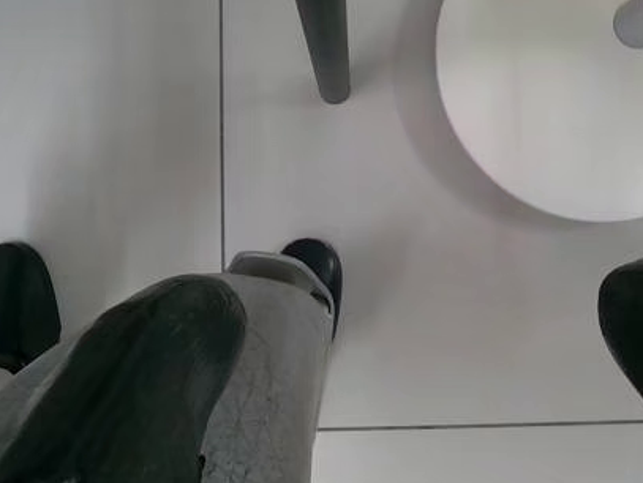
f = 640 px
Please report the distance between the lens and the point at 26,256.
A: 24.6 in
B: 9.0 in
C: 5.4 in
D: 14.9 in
A: 24.6 in
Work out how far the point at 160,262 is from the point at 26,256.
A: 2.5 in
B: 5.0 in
B: 5.0 in
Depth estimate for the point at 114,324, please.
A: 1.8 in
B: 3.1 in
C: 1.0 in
B: 3.1 in
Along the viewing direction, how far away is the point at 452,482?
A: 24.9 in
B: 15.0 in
A: 24.9 in
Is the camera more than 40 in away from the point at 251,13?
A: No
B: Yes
A: No
